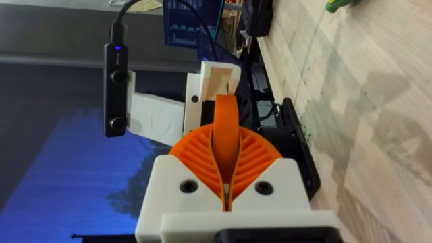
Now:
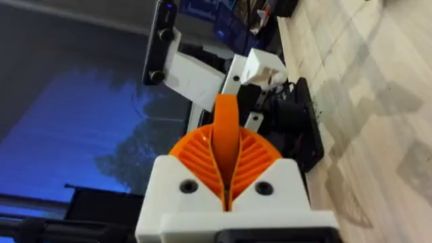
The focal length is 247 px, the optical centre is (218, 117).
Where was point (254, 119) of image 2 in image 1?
hidden
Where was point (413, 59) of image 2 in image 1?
[392, 70]
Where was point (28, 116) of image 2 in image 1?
[31, 169]
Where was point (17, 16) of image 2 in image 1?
[15, 72]
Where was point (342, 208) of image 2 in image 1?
out of view
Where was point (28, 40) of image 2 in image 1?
[26, 93]
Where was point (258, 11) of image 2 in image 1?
[241, 32]
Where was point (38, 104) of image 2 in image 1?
[41, 155]
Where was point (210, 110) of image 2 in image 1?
hidden
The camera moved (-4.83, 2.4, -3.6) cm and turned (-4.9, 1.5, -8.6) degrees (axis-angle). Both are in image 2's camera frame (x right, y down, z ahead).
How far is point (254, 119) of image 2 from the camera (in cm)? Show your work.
Match in image 1: hidden, so can't triangulate
Estimated depth ≈ 34.2 cm
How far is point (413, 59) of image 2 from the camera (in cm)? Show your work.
Match in image 1: (392, 70)
Lens distortion: small
Corrected for the turn = (392, 70) rotated by (4.9, -1.5, 8.6) degrees = (392, 75)
Disparity in x = 392 - 413 = -21 px
Pixels from centre = 392 - 218 = 174 px
Depth = (focal length · move right - pixels from centre · move ahead) / disparity = (247 · (-4.83) - 174 · (-3.6)) / (-21) = (-1193.01 - (-626.4)) / (-21) = -566.61 / (-21) = 27.0 cm
